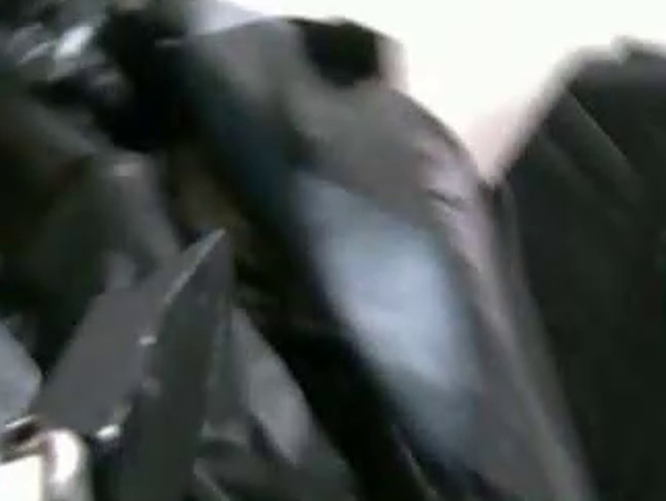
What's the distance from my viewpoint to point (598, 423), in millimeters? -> 420 millimeters
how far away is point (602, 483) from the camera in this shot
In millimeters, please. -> 420 millimeters
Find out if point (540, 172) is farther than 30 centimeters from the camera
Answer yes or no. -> yes
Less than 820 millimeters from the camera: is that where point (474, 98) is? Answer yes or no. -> yes
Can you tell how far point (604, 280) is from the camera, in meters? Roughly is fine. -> 0.42 meters
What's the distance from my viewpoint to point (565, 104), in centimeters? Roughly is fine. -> 43 centimeters
